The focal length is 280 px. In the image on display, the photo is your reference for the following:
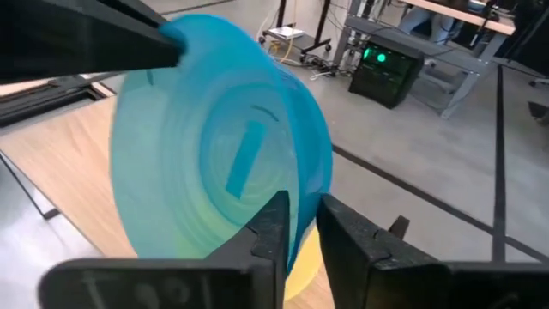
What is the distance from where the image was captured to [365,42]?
100.82 inches

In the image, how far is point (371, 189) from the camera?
1.737 m

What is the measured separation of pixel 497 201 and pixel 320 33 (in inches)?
85.34

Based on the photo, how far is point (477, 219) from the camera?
1.698m

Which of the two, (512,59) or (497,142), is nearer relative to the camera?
(497,142)

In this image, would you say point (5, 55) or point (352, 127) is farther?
point (352, 127)

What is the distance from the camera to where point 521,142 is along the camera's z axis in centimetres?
247.4

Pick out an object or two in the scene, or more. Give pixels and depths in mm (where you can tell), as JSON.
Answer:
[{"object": "yellow bowl", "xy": [302, 276]}, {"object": "shelf", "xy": [69, 172], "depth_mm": 292}]

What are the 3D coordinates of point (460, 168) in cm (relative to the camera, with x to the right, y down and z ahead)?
(137.2, 9.6, 204.1)

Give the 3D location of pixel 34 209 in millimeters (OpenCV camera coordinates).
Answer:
(-371, 82, 422)

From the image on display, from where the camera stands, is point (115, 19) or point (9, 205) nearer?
point (115, 19)

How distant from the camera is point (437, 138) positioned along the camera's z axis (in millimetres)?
2290

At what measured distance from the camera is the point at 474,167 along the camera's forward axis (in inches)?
81.90

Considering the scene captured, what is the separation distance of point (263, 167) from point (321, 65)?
2851 millimetres

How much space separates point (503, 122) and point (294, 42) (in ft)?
7.336

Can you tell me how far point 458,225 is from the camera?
5.371 ft

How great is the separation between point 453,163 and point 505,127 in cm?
109.2

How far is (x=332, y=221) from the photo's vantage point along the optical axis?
8.1cm
